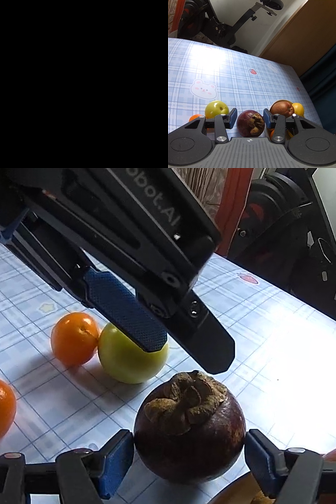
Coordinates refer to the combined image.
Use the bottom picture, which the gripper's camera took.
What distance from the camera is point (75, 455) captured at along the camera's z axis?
91mm

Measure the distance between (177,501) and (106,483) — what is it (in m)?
0.08

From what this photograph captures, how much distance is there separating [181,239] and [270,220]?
1.12 metres

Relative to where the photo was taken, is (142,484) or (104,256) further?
(142,484)

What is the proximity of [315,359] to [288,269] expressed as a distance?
0.86 metres

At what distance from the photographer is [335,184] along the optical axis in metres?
1.08

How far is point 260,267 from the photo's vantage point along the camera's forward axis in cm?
116.1

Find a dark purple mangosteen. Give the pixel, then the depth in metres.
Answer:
(189, 431), 0.116 metres

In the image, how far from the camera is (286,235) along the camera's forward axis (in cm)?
102.4

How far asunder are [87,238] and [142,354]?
10.8 centimetres

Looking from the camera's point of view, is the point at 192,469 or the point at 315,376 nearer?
the point at 192,469

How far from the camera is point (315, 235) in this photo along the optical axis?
0.93 m

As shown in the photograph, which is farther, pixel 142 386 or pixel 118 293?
pixel 142 386

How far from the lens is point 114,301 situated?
156 millimetres

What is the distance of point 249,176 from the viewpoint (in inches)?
39.17

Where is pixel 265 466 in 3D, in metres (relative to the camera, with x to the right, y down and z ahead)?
(0.033, 0.044, 0.098)

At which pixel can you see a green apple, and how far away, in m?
(132, 360), 0.195 m

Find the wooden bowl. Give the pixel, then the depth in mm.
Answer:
[232, 499], 127 mm

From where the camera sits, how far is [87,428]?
0.597 ft

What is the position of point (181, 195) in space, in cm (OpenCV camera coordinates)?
(0.3, -3.7, 7.8)
